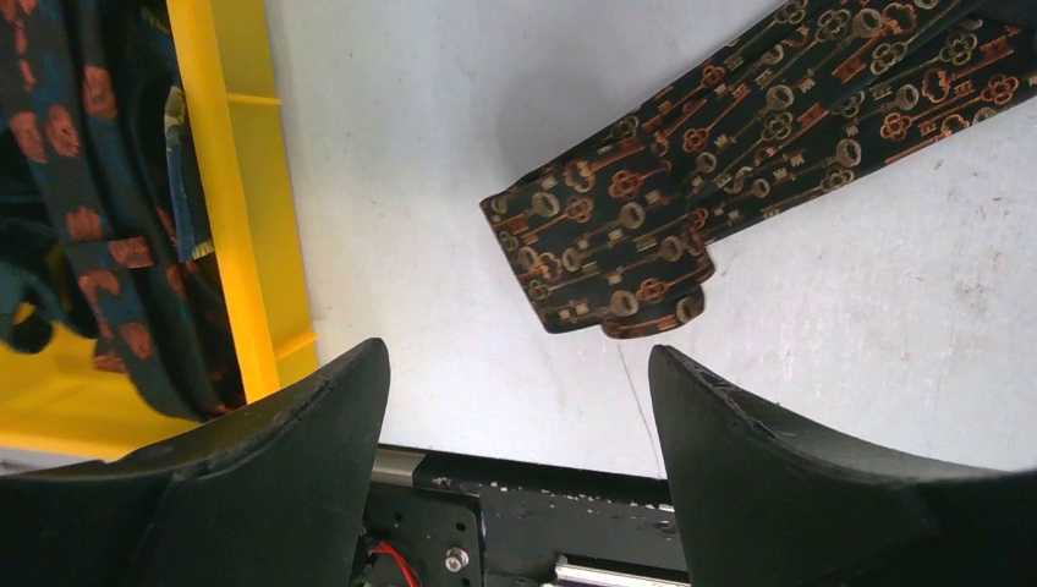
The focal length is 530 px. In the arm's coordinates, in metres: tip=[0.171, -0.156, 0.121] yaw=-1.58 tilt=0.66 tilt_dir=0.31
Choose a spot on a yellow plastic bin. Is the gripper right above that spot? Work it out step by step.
Yellow plastic bin: pixel (73, 409)
Spot straight below the gripper: (552, 300)
Error right in the image ~ -0.302 m
Error up in the image ~ -0.094 m
Image right, in the arm's axes = (cos(yaw), sin(yaw)) = (cos(-1.58), sin(-1.58)) = (-0.009, -1.000)
Image up, in the arm's axes = (-sin(yaw), cos(yaw)) = (1.000, -0.009)
Move = error right * image right + error up * image up = -0.302 * (-0.009, -1.000) + (-0.094) * (1.000, -0.009) = (-0.091, 0.303) m
Goal = tip + move = (0.171, -0.156) + (-0.091, 0.303) = (0.080, 0.147) m
Distance to move = sqrt((-0.091)**2 + 0.303**2) = 0.316 m
Lined up (within 0.02 m)? 0.316 >= 0.02, so no
